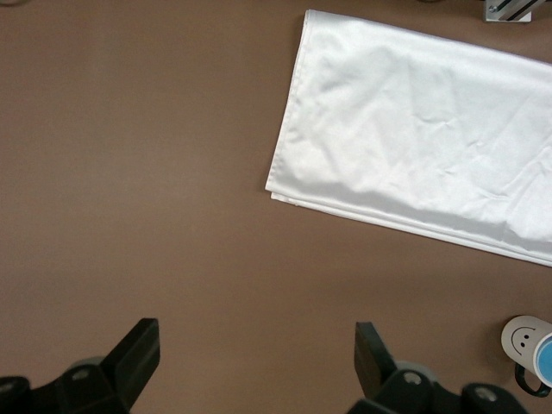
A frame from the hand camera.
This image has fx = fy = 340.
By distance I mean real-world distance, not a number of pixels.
> What's the distance between the point at column 212, row 297 and the point at column 352, row 78?
46.7 cm
> Give me the depth of the point at column 126, row 46.
59.4 cm
> camera to the point at column 442, row 221 distance pls
59.9 cm
> From the camera, how far is the point at column 256, row 310?
60.5 cm
> What is the depth value of the point at column 212, row 297?
60.4 cm
